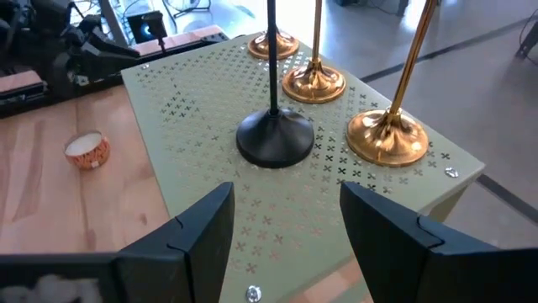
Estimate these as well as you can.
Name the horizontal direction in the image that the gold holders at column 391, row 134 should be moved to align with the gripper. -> left
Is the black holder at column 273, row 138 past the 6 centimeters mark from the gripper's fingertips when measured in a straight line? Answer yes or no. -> yes
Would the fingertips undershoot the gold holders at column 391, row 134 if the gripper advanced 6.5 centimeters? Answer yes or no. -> yes
